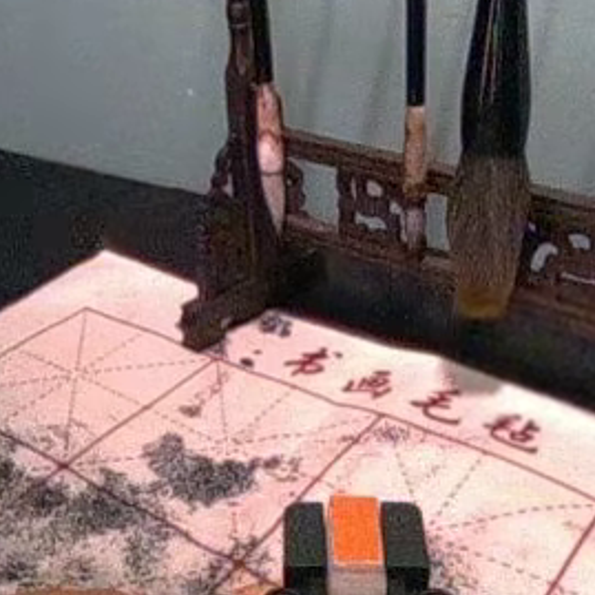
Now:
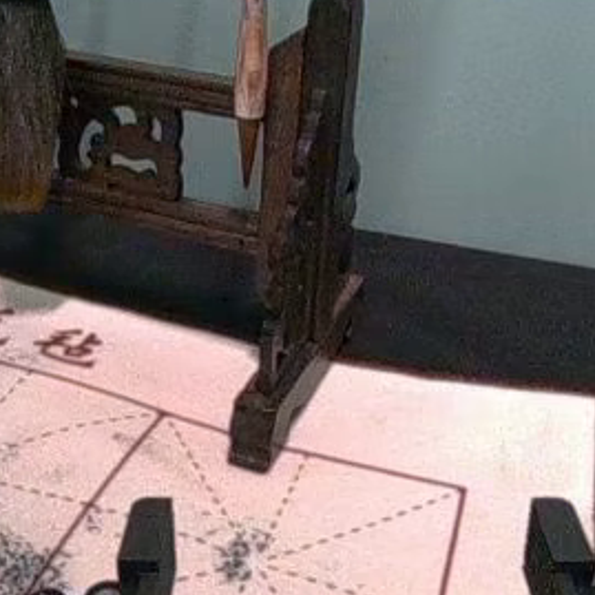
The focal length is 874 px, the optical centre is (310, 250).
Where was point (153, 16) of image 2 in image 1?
[575, 121]
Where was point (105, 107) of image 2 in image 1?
[561, 233]
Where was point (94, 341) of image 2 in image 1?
[533, 428]
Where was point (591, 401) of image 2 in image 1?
out of view
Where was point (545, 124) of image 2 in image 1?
out of view
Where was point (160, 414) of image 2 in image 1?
out of view
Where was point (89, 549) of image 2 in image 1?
out of view
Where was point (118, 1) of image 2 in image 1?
[542, 107]
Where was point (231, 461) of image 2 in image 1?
out of view
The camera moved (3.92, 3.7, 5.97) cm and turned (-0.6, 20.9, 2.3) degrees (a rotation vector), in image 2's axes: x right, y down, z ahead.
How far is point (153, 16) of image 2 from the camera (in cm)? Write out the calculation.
Same point in image 1: (575, 121)
Lens distortion: small
Without the rotation = (575, 121) rotated by (0.6, -20.9, -2.3) degrees = (243, 113)
Parallax in y = 113 − 16 = 97 px
Pixels from centre = 113 − 250 = -137 px
Depth = (focal length × move down − pixels from centre × move ahead) / parallax = (874 × 3.7 − (-137) × 5.97) / 97 = (3233.8 − (-817.89)) / 97 = 4051.69 / 97 = 41.8 cm
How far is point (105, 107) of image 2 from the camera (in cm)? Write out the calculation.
Same point in image 1: (561, 233)
Lens distortion: small
Without the rotation = (561, 233) rotated by (0.6, -20.9, -2.3) degrees = (235, 221)
Parallax in x = 235 − 105 = 130 px
Pixels from centre = 235 − 310 = -75 px
Depth = (focal length × move right − pixels from centre × move ahead) / parallax = (874 × 3.92 − (-75) × 5.97) / 130 = (3426.08 − (-447.75)) / 130 = 3873.83 / 130 = 29.8 cm
